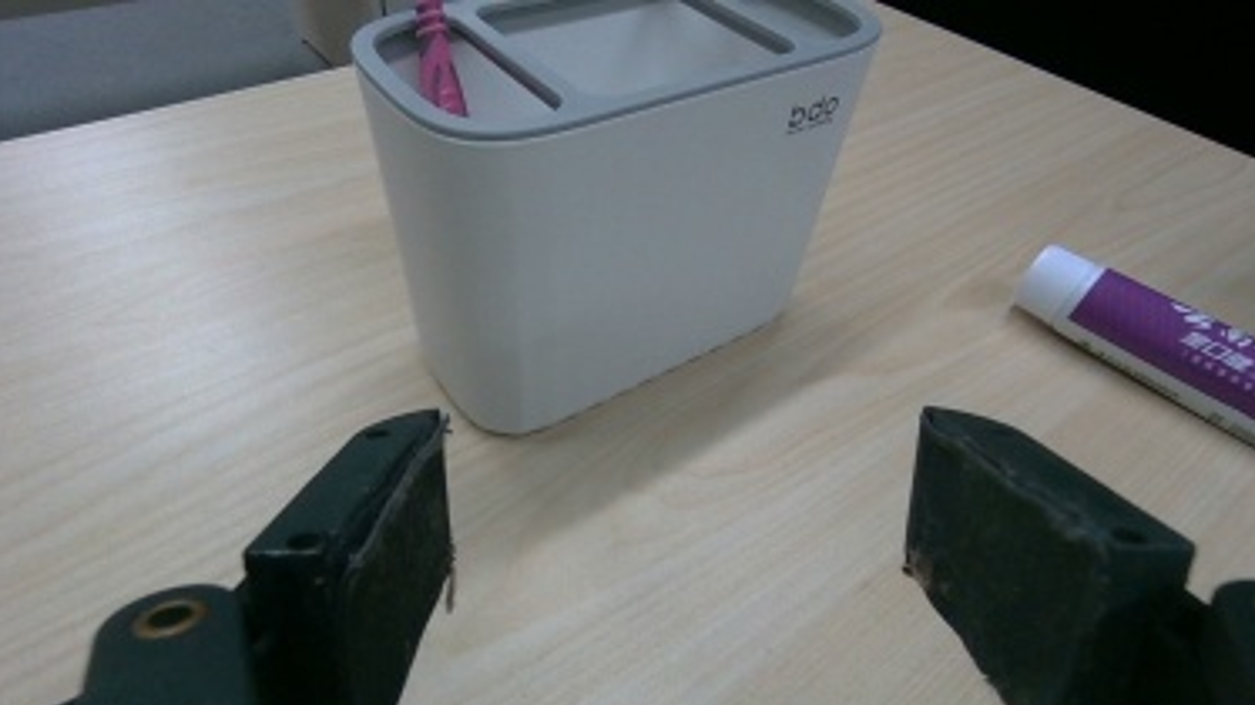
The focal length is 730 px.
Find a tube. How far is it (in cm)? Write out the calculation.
Location: (1249, 387)
Edges: (1170, 397), (1213, 317)
Size in pixels = sqrt((1213 - 1170)**2 + (397 - 317)**2) = 91 px
Actual size ~ 3.2 cm
Distance = focal length * actual size / size in pixels = 730 * 3.2 / 91 = 25.7 cm
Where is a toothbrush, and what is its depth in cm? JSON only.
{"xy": [437, 82], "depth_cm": 19.9}
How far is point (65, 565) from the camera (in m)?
0.20
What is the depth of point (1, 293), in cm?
28.0
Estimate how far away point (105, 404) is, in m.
0.25
